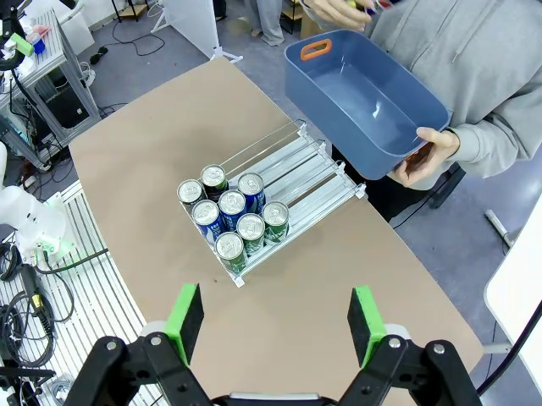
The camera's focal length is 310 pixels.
The 3D distance between the surface at (512, 151) and the surface at (150, 172) comes to 33.7 inches.
The distance from the camera to the surface at (467, 41) is 15.6 inches.
The range from the camera to the surface at (512, 151) is 18.2 inches.
The range from the camera to the surface at (190, 210) is 24.6 inches.
Seen from the camera, the surface at (279, 216) lies at a depth of 22.2 inches.
Taking depth into account, the surface at (163, 218) and the surface at (190, 210) are 5.1 inches apart.
Along the camera's viewing axis, the surface at (163, 218) is 28.0 inches out.
The z-distance from the camera to the surface at (478, 378) is 51.3 inches.
